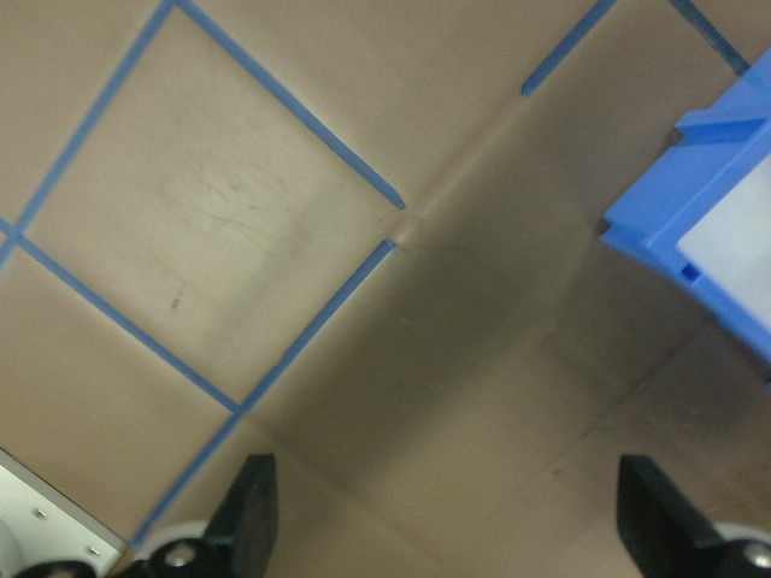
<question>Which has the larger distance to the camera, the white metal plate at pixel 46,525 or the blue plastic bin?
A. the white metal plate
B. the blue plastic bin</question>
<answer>A. the white metal plate</answer>
